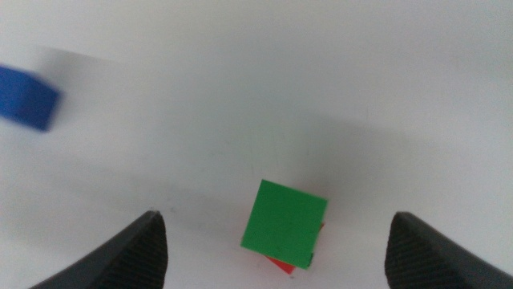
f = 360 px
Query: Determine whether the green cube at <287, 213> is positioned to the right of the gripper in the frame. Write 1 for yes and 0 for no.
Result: 1
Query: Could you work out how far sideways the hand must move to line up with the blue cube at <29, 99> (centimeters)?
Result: left by 23.0
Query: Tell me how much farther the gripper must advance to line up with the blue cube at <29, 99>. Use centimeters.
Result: 24.7
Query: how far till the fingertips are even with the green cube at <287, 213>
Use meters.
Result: 0.124
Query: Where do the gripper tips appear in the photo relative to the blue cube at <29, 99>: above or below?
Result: below
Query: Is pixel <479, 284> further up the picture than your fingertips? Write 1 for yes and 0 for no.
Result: 0
